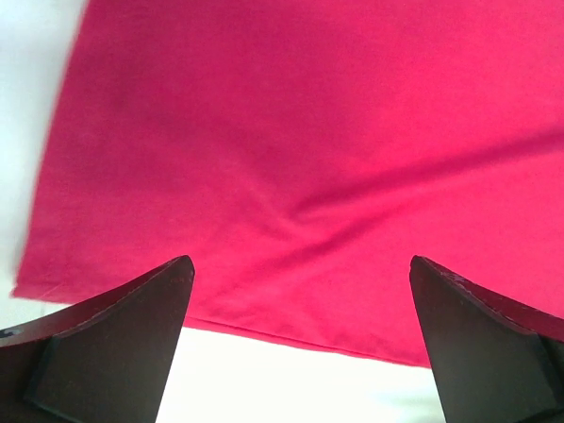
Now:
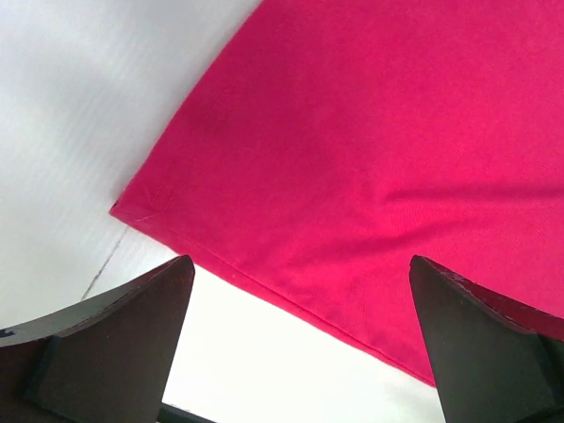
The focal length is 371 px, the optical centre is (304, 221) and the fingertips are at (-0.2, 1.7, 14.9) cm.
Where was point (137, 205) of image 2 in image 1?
[32, 284]
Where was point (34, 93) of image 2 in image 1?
out of view
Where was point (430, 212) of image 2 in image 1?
[353, 210]
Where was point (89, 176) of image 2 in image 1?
out of view
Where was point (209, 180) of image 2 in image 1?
[101, 239]
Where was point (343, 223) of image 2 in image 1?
[261, 242]
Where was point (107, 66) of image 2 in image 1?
out of view
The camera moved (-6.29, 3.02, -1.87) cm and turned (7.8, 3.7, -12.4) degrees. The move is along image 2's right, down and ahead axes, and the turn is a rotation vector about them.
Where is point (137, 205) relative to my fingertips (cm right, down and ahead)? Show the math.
Match in image 1: (32, 284)
Lens distortion: small
Corrected for the turn = (32, 284) rotated by (-7.8, -3.7, 12.4) degrees = (-27, 274)
Parallax in x = -27 - 137 = -164 px
Pixels from centre = -27 - 304 = -331 px
Depth = (focal length * move right - pixels from centre * move ahead) / parallax = (371 * (-6.29) - (-331) * (-1.87)) / (-164) = (-2333.59 - 618.97) / (-164) = -2952.56 / (-164) = 18.0 cm
Right of the camera = (x - centre x) * depth / focal length = (137 - 304) * 18.0 / 371 = -8.1 cm
Down from the camera = (y - centre y) * depth / focal length = (205 - 221) * 18.0 / 371 = -0.8 cm
From the fingertips = (right, down, depth) - fingertips = (-8.1, -0.8, 18.0) - (-0.2, 1.7, 14.9) = (-7.9, -2.5, 3.1) cm
Is that point where the fingertips would close? no
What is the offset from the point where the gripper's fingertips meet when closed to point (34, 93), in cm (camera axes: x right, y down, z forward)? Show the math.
Match in image 1: out of view, so can't triangulate
Depth by eye ≈ 16.2 cm
Right of the camera ≈ -12.0 cm
Down from the camera ≈ -5.7 cm
From the fingertips = (right, down, depth) - fingertips = (-12.0, -5.7, 16.2) - (-0.2, 1.7, 14.9) = (-11.8, -7.4, 1.3) cm
Is that point where the fingertips would close? no
